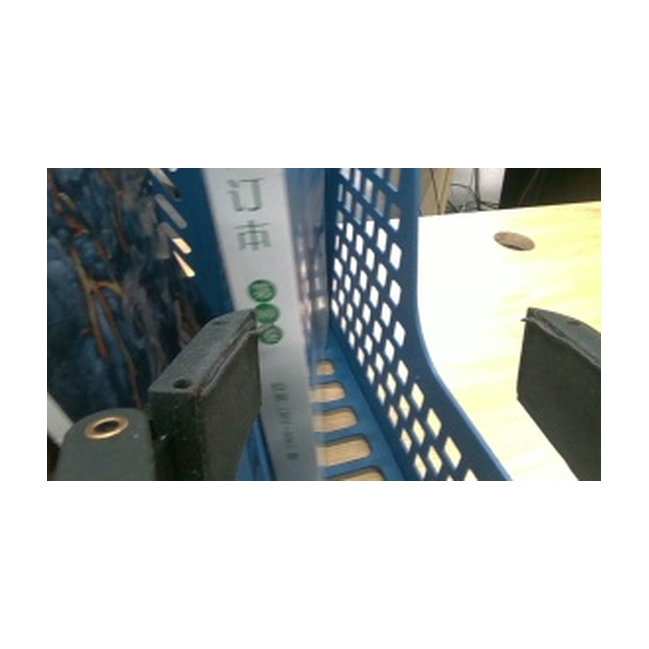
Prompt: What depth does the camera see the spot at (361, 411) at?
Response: Close to 28.0 centimetres.

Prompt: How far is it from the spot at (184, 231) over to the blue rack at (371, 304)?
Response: Just about 13.5 centimetres.

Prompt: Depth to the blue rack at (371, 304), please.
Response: Around 25.5 centimetres.

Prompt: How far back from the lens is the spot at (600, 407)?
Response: Its depth is about 7.3 centimetres.

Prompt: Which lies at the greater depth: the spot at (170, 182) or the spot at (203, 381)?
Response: Probably the spot at (170, 182).

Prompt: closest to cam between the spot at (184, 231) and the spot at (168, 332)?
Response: The spot at (168, 332) is closer.

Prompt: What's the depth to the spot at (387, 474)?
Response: It's 24.5 centimetres away.

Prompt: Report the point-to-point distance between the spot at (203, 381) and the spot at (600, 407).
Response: My estimate is 6.8 centimetres.

